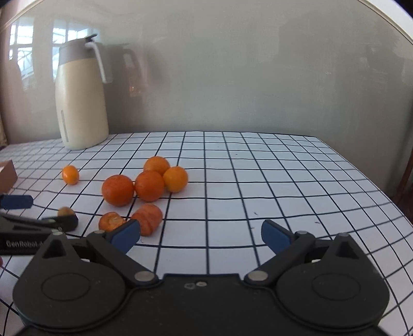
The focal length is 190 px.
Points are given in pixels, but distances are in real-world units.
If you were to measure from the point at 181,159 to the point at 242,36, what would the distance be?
361mm

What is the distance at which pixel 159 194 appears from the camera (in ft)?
0.77

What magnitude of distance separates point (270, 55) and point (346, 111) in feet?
1.02

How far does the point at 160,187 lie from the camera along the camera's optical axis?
23.2 cm

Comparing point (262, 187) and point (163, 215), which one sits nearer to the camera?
point (163, 215)

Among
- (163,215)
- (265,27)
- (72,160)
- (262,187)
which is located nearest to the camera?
(163,215)

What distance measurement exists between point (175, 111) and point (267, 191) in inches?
13.65

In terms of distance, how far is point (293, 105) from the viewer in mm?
480

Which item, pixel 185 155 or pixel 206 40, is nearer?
pixel 185 155

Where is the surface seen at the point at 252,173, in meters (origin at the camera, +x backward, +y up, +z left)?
(-0.306, 0.002, -0.082)

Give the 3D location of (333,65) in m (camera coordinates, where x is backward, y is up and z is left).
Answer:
(-0.409, 0.331, -0.395)

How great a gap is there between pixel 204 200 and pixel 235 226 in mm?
58

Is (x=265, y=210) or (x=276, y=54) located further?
(x=276, y=54)

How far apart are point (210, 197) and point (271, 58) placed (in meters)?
0.42

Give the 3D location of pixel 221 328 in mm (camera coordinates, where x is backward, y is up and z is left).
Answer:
(-37, -38, -5)

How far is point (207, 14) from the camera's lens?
368 millimetres

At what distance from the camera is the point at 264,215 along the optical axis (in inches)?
8.69

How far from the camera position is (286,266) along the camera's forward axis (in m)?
0.06

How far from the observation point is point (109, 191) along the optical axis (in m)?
0.21

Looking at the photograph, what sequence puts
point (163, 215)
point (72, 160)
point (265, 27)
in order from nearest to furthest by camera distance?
point (163, 215) → point (72, 160) → point (265, 27)

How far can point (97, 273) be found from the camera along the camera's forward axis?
0.05m

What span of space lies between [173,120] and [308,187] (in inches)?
14.99

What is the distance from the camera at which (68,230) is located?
0.580 ft
